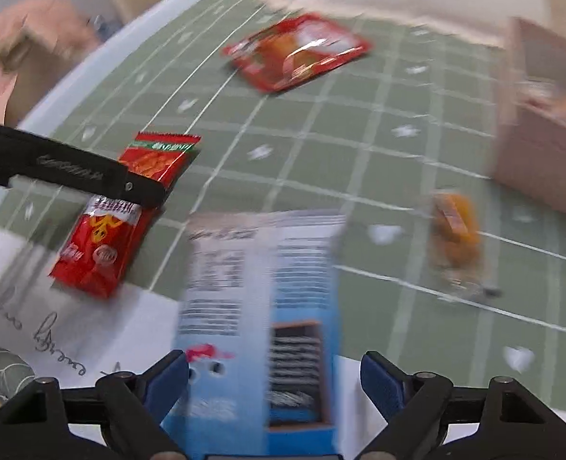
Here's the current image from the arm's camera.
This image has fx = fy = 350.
| camera-to-spot at pixel (56, 215) distance | 25.7 centimetres |
| additional distance the spot at pixel (144, 116) beyond the spot at pixel (466, 431) | 18.1 centimetres |
| distance camera to the spot at pixel (109, 313) | 20.0 centimetres |
| front-most of the spot at pixel (427, 223), the spot at pixel (311, 427) | the spot at pixel (311, 427) |
